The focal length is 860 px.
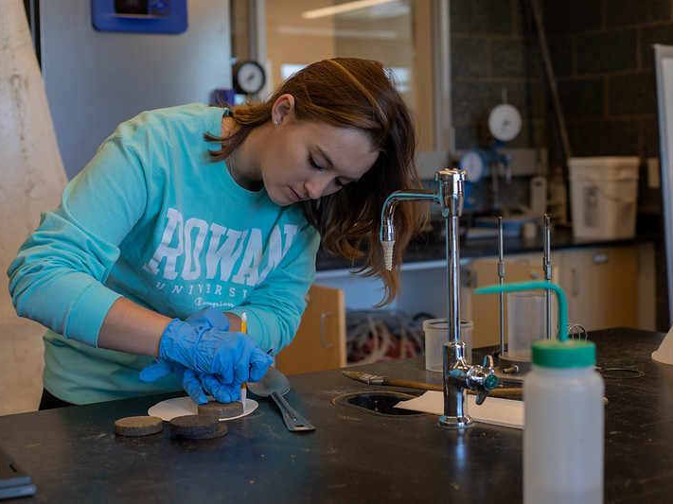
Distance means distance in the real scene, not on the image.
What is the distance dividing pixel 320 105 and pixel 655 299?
2.93 meters

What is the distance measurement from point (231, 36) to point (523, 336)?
2351mm

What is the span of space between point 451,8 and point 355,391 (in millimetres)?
3080

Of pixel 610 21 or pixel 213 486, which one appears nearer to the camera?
pixel 213 486

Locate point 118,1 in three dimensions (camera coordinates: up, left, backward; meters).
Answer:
(0.78, 0.68, -2.71)

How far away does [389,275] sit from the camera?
163 cm

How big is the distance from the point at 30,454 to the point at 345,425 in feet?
1.45

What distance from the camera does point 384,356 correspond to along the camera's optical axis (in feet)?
11.4

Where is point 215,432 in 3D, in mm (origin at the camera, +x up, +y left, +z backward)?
(-258, 173, -1233)

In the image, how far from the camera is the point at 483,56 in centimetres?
428

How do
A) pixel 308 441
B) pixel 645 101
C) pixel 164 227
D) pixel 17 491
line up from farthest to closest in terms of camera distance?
1. pixel 645 101
2. pixel 164 227
3. pixel 308 441
4. pixel 17 491

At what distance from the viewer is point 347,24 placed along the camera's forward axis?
13.1 feet

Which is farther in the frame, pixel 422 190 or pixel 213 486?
pixel 422 190

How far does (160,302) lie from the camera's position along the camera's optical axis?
1.57 m

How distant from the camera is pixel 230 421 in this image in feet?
4.32

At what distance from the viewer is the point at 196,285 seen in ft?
5.10

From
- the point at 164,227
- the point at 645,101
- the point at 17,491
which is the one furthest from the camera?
the point at 645,101

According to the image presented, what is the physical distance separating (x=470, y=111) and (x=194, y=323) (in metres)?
3.09

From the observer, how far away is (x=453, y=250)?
1.30 meters

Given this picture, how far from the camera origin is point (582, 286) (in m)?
3.76

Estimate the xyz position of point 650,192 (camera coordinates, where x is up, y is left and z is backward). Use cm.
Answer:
(28, -147, -402)

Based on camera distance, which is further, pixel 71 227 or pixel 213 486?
pixel 71 227

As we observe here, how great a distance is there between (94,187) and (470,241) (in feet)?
8.66
